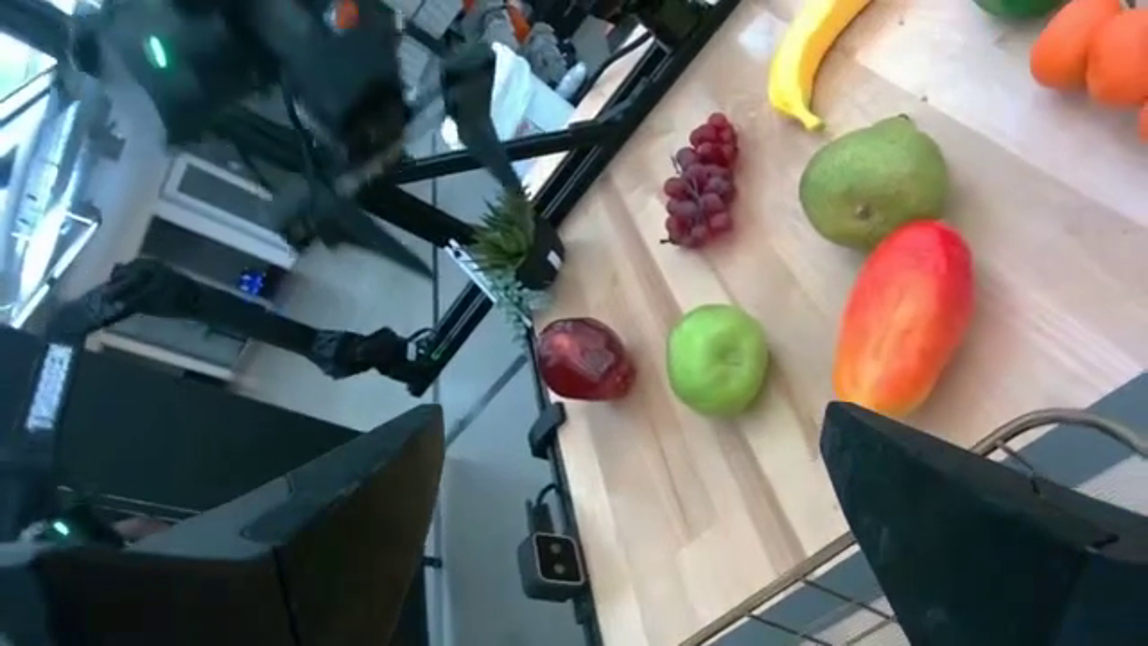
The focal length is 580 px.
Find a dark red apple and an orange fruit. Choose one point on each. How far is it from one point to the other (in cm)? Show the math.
Dark red apple: pixel (583, 357), depth ≈ 50.0 cm
Orange fruit: pixel (1059, 54), depth ≈ 30.1 cm
Offset in the image plane ≈ 29.9 cm
Depth offset = 50.0 - 30.1 = 19.9 cm
Distance = √(offset in the image plane² + depth offset²) = √(29.9² + 19.9²) = 35.9 cm
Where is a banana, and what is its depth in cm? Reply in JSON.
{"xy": [811, 29], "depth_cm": 47.1}
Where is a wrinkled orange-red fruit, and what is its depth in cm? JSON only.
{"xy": [910, 298], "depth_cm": 29.4}
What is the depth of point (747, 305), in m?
0.455
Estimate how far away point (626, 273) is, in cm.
59.9
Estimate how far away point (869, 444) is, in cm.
9.1
